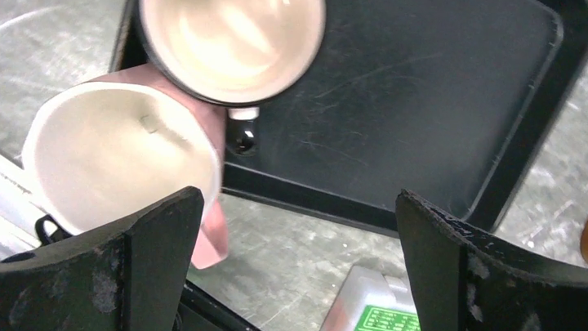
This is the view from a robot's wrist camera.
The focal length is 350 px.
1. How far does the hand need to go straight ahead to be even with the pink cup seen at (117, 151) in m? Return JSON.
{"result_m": 0.03}
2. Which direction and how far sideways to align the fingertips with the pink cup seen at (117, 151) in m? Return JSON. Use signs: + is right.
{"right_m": -0.09}
